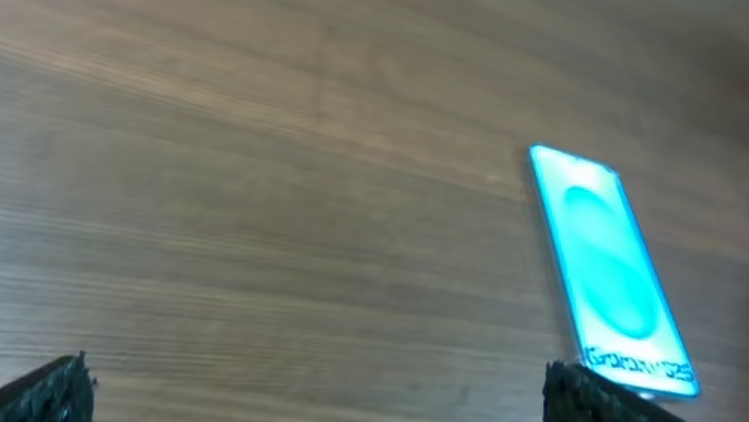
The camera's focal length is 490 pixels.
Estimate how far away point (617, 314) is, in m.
0.245
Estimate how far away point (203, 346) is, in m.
0.167
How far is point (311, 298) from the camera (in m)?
0.193
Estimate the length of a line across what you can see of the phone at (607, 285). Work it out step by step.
True size: about 14.6 cm
Opposite edges: (554, 149), (649, 394)
Size in pixels = sqrt((649 - 554)^2 + (394 - 149)^2) = 263 px
